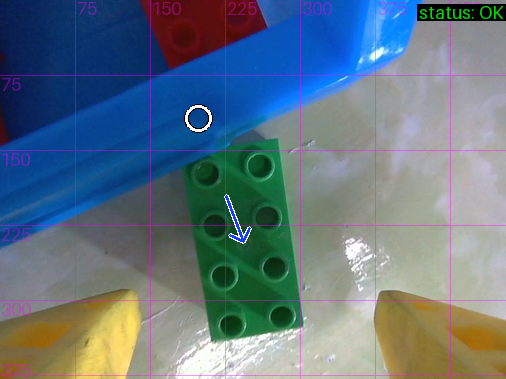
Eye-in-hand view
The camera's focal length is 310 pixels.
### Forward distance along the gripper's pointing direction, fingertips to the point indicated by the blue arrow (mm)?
Approx. 8mm

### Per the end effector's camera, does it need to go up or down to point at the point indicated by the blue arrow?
Up

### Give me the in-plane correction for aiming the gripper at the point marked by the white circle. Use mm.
12mm to the left, then 54mm up

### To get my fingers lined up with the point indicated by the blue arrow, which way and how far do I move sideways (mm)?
4mm to the left

